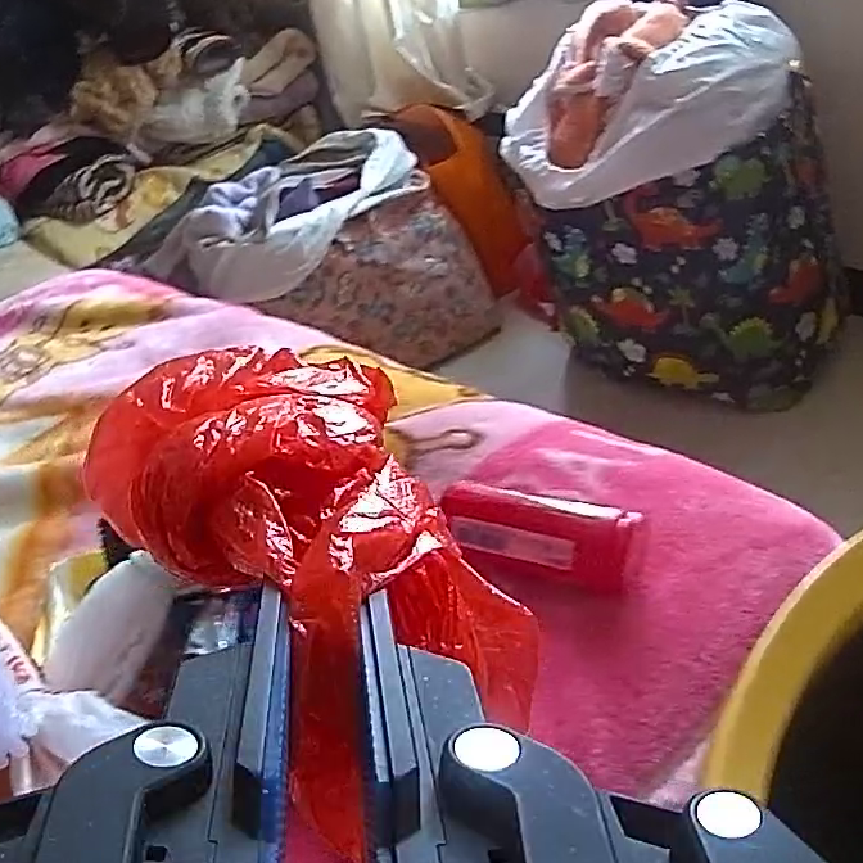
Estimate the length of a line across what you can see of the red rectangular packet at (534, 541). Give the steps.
Physical span ≈ 3.1 cm
Opposite edges: (529, 572), (543, 496)
Apparent span = √((543 - 529)² + (572 - 496)²) = 77 px
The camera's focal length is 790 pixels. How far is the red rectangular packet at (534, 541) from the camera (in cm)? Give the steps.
Distance = focal length × physical span / apparent span = 790 × 3.1 / 77 = 31.8 cm
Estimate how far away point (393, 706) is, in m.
0.088
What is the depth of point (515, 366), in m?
1.495
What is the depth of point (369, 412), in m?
0.155
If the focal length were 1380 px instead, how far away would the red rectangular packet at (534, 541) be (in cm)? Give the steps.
Distance = focal length × physical span / apparent span = 1380 × 3.1 / 77 = 55.6 cm
